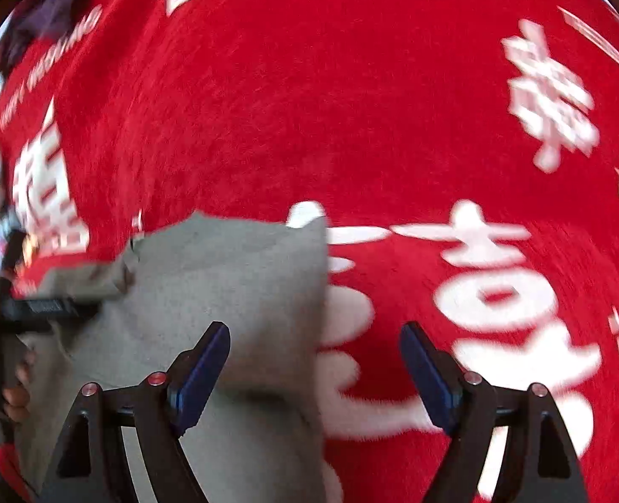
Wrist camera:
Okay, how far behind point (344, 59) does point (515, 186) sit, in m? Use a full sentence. Along the depth axis, point (515, 186) lies beyond point (344, 59) by 0.037 metres.
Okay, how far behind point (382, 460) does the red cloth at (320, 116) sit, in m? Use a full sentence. Along the depth axis, the red cloth at (320, 116) lies beyond point (382, 460) by 0.136 metres.
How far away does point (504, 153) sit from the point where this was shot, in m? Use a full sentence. Point (504, 153) is at a depth of 0.225 metres.
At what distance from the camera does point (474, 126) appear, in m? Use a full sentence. Looking through the camera, point (474, 126) is about 0.217 metres away.
